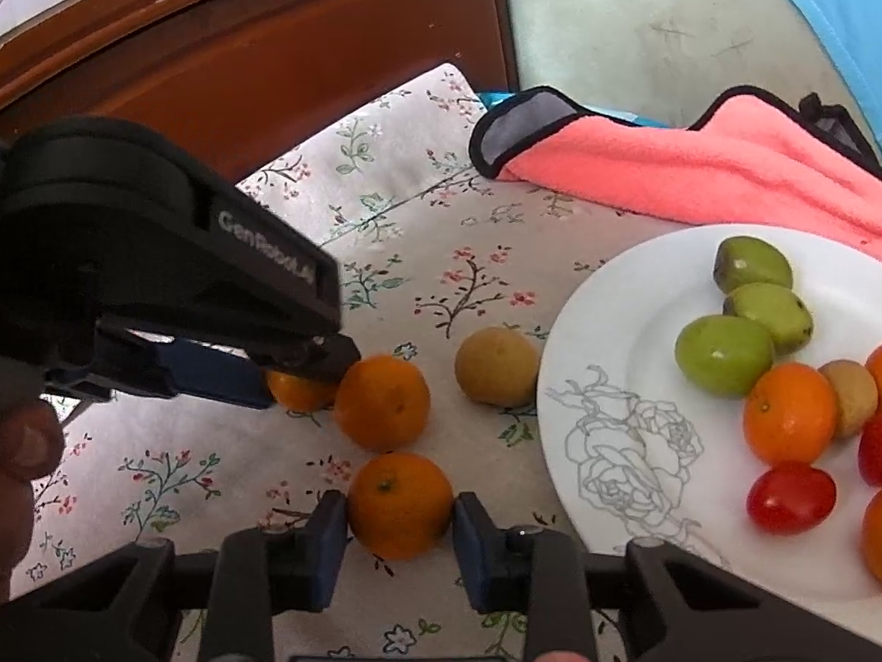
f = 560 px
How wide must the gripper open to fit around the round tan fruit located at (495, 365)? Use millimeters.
30
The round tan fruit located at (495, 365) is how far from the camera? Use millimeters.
189
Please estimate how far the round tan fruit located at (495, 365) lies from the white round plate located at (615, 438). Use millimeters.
48
